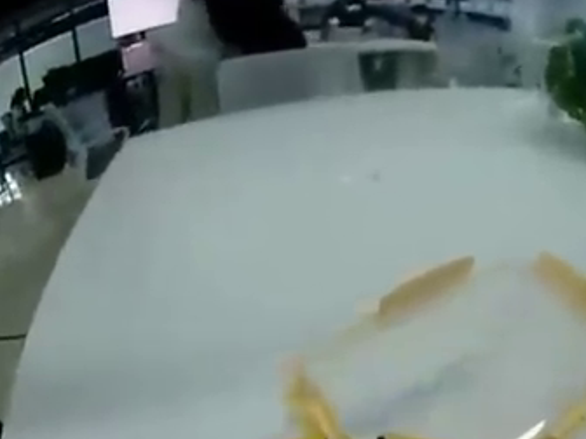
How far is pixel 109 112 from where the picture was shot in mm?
3347

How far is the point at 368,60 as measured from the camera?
3.423 meters

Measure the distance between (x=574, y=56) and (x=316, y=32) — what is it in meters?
4.131

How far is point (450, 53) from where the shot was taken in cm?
182.4

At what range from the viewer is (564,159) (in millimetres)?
574

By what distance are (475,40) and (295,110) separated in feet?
5.357

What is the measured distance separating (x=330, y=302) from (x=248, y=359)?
0.309 feet

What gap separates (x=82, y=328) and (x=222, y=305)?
0.171m

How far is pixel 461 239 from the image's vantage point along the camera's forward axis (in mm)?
391

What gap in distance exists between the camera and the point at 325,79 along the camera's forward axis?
1.063 metres

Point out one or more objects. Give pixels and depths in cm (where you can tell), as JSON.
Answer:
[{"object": "clear container", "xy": [456, 357]}, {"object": "white bench", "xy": [290, 222], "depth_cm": 46.9}]

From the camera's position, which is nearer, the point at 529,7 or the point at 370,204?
the point at 370,204

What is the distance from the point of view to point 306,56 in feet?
3.364

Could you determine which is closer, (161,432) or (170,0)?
(161,432)

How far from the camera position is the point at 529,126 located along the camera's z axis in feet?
2.465

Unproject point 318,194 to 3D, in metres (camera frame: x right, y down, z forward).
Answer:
(0.035, -0.036, 0.524)

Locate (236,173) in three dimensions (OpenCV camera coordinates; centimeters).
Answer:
(-9.9, -8.0, 63.5)
